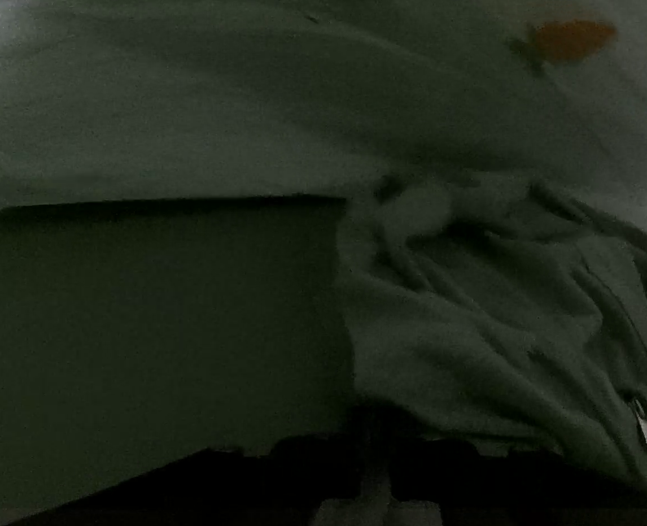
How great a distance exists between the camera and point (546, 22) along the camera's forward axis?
17.1 cm

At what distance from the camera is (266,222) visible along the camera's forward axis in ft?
0.841

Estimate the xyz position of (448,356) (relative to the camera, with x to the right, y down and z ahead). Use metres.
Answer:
(0.048, 0.036, 0.153)

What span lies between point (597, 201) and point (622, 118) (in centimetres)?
7.1

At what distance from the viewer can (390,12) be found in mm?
179

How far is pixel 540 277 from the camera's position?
199 millimetres

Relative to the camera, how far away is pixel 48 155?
222 millimetres

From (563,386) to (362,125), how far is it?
172 mm

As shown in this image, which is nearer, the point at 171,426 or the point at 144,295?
the point at 171,426

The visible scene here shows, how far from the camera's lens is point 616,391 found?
0.508 feet

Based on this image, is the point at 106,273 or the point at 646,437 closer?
the point at 646,437

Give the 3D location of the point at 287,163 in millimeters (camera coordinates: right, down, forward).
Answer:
(-22, -60, 247)

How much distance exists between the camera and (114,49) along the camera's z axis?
0.625 feet

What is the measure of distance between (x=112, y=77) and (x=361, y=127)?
0.485 ft

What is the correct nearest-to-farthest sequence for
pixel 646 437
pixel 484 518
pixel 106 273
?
1. pixel 484 518
2. pixel 646 437
3. pixel 106 273

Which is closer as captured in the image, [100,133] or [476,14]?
[476,14]

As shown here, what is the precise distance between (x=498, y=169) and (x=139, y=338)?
0.227 m

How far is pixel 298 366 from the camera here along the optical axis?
182mm

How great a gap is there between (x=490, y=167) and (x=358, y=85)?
9.7 cm

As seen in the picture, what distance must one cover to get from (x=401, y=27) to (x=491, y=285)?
14.2 cm

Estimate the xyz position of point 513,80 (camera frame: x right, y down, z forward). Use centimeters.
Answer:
(10.0, -10.4, 19.9)

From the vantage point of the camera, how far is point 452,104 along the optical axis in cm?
21.4

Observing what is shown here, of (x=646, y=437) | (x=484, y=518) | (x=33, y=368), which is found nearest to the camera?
(x=484, y=518)
